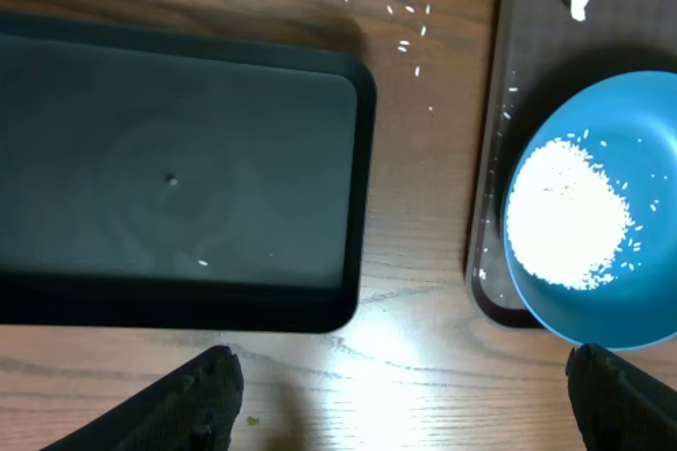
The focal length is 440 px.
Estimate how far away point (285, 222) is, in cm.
31.9
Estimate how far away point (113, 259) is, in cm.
30.4
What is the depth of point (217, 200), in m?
0.308
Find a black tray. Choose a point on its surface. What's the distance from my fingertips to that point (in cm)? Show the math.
Where the fingertips would meet: at (397, 370), depth ≈ 9.5 cm
Black tray: at (166, 166), depth ≈ 29.9 cm
Forward = object depth - fingertip depth = 29.9 - 9.5 = 20.4 cm
Right of the fingertips ≈ -15.9 cm
Down from the fingertips ≈ -6.6 cm
Total distance = √(forward² + right² + down²) = √(20.4² + (-15.9)² + (-6.6)²) = 26.7 cm
